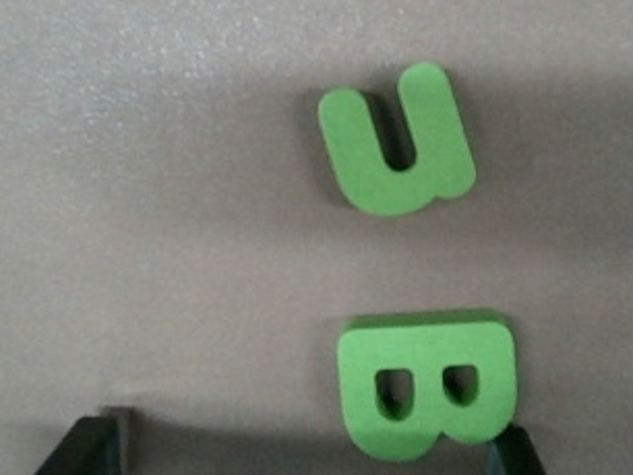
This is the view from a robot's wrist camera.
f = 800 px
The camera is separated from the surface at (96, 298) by 0.156 metres.
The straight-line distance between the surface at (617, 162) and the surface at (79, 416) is 0.112 metres.
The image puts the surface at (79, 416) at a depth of 0.160 metres.
